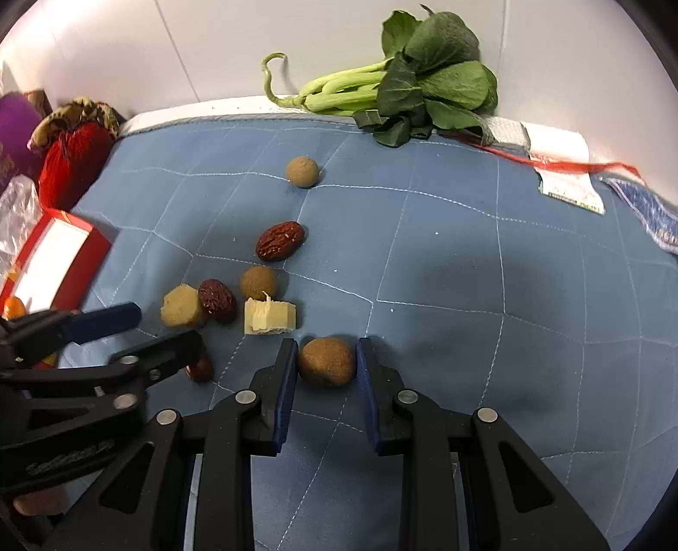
**Question:** Estimate the camera's range to the blue quilted mat at (468, 275). Use millimeters.
**Answer:** 134

**Question:** Which is the closer of the two, the surface at (429, 142) or the brown longan at (326, 361)?
**Answer:** brown longan at (326, 361)

**Question:** camera to the surface at (309, 120) distance pls
Use millimeters.
**Answer:** 228

**Question:** From the camera, how far is the surface at (130, 384) in millimeters?
**Answer:** 71

**Question:** the depth at the surface at (443, 164) in millimeters?
**Answer:** 177

**Question:** please estimate depth for the surface at (387, 250)
Use millimeters.
**Answer:** 149

**Question:** For this image, determine the depth of the surface at (233, 377). Use millimeters.
**Answer:** 129

**Question:** I want to know how far the blue quilted mat at (468, 275) is from the surface at (361, 325). Use millimeters.
**Answer:** 65

